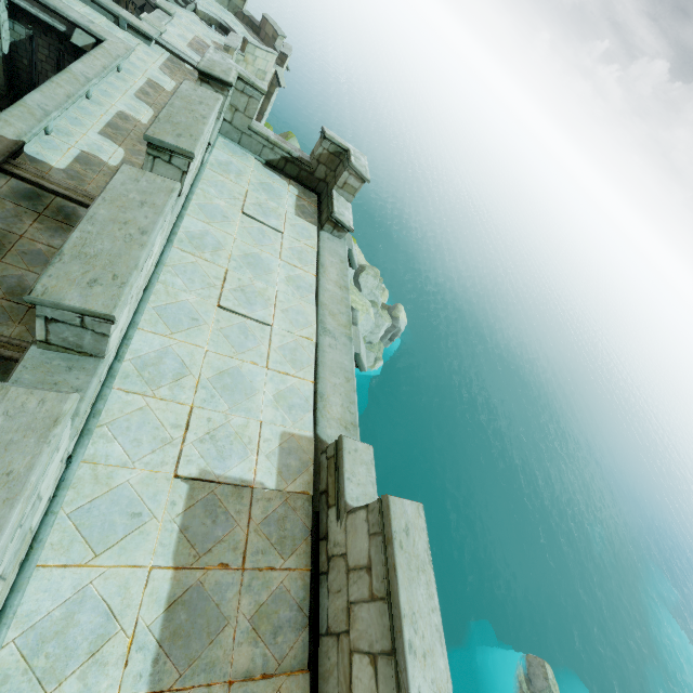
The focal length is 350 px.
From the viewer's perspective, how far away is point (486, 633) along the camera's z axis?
33.4 m

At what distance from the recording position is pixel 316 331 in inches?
249

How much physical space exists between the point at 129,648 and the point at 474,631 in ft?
135

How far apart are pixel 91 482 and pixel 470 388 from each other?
61925 millimetres

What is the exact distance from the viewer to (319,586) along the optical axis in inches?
159

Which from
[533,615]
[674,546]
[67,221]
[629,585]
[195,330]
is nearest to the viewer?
[195,330]

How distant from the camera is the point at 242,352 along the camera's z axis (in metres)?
5.22

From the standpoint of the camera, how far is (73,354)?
339 cm

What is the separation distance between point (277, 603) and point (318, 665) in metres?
0.72

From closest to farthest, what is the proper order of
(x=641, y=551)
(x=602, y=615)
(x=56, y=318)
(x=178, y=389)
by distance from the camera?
(x=56, y=318) < (x=178, y=389) < (x=602, y=615) < (x=641, y=551)

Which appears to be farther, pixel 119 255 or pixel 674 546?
pixel 674 546

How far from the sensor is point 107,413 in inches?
149

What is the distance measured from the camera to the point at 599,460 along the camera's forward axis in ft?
261

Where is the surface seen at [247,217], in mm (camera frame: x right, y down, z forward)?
(-2007, -2621, 7020)

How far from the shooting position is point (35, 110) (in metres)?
10.8

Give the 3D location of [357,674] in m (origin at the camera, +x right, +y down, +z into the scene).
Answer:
(0.10, 2.98, 3.15)

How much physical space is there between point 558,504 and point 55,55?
7490 centimetres

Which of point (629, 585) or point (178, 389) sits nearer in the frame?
point (178, 389)

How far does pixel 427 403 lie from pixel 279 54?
43260mm

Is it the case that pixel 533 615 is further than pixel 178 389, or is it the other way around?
pixel 533 615

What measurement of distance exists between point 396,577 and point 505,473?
2353 inches

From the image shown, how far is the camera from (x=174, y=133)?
486 centimetres

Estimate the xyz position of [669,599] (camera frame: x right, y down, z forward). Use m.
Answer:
(52.73, 41.25, 56.53)
